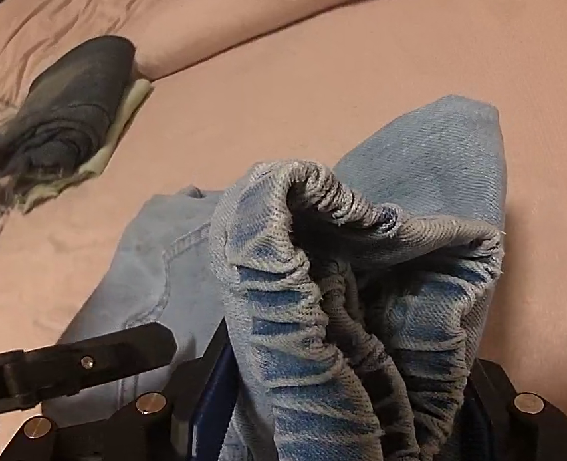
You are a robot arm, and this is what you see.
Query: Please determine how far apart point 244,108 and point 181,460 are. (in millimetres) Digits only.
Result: 371
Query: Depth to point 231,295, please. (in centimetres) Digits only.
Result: 8.8
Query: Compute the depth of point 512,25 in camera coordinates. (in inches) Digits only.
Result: 10.6
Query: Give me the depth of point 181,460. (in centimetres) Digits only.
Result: 7.0
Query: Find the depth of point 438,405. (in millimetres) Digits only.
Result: 86
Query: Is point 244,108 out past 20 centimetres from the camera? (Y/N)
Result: Y
